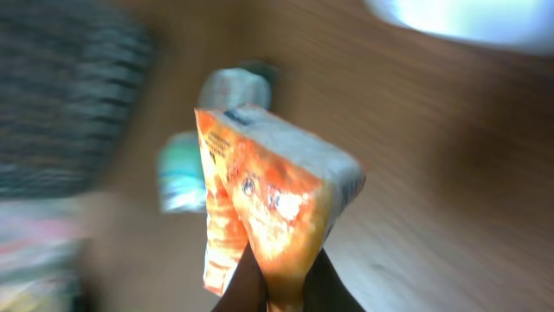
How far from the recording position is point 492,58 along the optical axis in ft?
0.497

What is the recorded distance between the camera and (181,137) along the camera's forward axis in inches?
11.76

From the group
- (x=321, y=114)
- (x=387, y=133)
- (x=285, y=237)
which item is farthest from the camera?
(x=321, y=114)

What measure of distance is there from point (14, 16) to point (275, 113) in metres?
0.349

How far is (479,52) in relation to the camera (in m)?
0.156

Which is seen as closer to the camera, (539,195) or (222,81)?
(539,195)

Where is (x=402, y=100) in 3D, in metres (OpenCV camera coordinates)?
(0.082, -0.034, 0.180)

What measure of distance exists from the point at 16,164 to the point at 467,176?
0.575 meters

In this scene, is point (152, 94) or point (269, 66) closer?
point (269, 66)

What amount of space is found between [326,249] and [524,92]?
0.473 feet

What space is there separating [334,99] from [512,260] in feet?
0.461

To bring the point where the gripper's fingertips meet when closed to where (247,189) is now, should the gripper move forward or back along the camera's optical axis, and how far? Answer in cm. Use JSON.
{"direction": "back", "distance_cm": 1.9}

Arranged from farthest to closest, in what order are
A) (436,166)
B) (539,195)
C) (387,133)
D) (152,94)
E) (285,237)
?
(152,94), (387,133), (436,166), (539,195), (285,237)

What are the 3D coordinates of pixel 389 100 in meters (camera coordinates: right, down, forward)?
(0.076, -0.036, 0.186)

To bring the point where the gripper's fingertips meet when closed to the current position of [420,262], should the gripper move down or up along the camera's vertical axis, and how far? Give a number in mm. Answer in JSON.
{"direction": "down", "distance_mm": 26}

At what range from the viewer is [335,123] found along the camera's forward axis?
0.210m

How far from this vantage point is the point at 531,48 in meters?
0.141

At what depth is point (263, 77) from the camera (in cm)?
26.0

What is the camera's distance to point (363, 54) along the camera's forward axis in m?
0.203

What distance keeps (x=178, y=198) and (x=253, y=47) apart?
0.559 feet

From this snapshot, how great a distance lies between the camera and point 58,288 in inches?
20.52

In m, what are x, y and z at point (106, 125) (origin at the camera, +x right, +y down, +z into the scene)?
(-0.293, -0.051, 0.488)

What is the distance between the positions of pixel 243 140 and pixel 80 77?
447 millimetres

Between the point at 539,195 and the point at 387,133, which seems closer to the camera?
the point at 539,195

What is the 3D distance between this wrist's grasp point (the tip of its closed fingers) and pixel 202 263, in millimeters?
216

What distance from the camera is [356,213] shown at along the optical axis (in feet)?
0.616

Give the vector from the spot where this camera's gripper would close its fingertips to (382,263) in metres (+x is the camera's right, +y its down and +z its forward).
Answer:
(0.066, 0.032, 0.077)
